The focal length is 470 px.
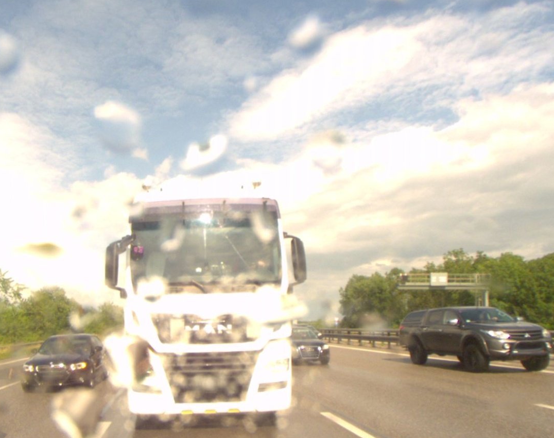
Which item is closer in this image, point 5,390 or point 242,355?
point 242,355

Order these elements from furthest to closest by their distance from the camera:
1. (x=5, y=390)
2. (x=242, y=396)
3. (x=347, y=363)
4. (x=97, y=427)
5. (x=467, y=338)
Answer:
(x=347, y=363)
(x=467, y=338)
(x=5, y=390)
(x=97, y=427)
(x=242, y=396)

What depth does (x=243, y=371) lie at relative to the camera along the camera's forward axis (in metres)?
6.42

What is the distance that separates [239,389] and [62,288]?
207 feet

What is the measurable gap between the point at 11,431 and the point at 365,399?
6.96 meters

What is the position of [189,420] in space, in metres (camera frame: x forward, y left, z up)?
(6.13, 1.21, -2.77)

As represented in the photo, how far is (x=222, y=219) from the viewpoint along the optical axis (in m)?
7.08

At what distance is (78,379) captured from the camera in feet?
32.8

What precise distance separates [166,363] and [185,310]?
0.99 m

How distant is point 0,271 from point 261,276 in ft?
166

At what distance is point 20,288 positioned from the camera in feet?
156

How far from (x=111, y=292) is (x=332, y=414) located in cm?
455

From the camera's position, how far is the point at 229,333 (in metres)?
6.47

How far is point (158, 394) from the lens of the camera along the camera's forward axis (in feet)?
19.5

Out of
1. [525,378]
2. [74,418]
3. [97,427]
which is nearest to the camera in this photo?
[97,427]

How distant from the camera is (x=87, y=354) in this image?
1192 cm

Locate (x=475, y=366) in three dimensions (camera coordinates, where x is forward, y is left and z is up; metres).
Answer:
(16.47, -6.33, -4.86)

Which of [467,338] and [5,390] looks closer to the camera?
[5,390]

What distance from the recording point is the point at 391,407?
348 inches

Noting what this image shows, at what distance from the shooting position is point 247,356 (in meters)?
6.46

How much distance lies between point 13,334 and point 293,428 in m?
37.5

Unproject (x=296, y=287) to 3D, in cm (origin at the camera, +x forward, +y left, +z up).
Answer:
(691, -24, -97)

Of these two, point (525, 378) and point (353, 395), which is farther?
point (525, 378)
